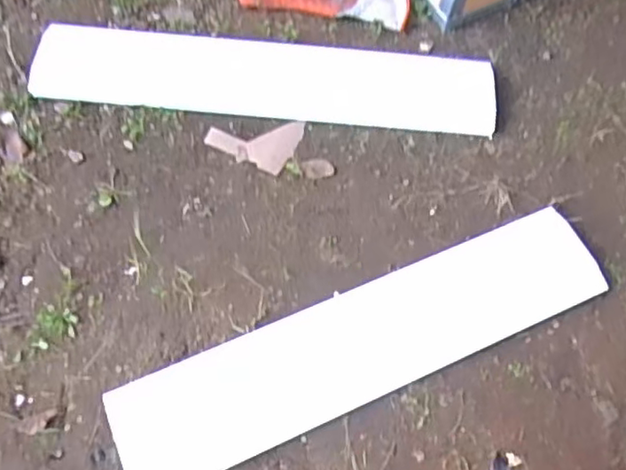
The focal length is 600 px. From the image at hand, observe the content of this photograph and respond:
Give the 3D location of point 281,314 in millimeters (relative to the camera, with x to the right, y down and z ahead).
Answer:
(-30, 76, 573)

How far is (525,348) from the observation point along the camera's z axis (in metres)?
0.571

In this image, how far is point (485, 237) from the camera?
62.1 centimetres

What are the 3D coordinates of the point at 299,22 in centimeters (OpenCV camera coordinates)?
(-1.7, -26.7, 75.4)

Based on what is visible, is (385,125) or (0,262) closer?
(0,262)

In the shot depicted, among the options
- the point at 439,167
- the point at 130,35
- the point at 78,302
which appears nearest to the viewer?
the point at 78,302

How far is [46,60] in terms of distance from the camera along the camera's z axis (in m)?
0.701

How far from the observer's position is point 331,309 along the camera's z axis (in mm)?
578

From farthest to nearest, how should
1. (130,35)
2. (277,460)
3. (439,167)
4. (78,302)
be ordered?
(130,35) → (439,167) → (78,302) → (277,460)

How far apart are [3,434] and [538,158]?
60.0 centimetres

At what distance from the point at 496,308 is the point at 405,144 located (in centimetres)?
21.0

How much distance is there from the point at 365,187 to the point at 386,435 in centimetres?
25.6

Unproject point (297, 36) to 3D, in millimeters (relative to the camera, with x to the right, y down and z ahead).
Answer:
(-19, -246, 745)

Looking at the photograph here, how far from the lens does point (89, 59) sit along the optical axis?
713mm

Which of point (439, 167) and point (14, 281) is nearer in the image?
point (14, 281)

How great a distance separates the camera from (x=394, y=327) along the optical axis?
0.572m

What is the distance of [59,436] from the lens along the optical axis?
528mm

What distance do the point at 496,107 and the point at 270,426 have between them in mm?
427

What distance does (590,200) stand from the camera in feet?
2.114

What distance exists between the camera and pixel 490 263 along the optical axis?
1.979ft

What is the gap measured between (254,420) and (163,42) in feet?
1.543

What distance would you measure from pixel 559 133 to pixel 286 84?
319 mm

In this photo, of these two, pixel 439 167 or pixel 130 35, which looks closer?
pixel 439 167
